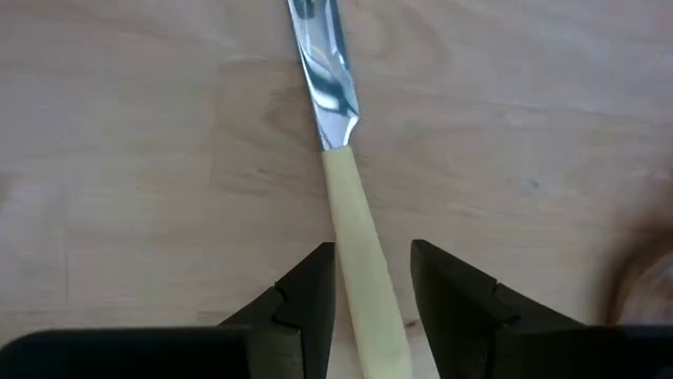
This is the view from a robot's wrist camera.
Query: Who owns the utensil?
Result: Can't tell from a photo.
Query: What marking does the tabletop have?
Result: It has a faint wood grain pattern with a few small dark spots.
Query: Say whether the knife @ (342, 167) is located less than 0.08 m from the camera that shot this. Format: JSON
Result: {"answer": false}
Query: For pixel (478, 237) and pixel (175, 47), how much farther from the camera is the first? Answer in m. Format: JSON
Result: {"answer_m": 0.034}
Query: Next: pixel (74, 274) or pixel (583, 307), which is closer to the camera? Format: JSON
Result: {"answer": "pixel (74, 274)"}
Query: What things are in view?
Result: A metal utensil with a pale yellow handle, black gripper fingers, a wooden surface and part of a brown object at the right edge.
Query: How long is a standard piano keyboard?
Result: A full 88-key piano keyboard is about 1.2 meters long.
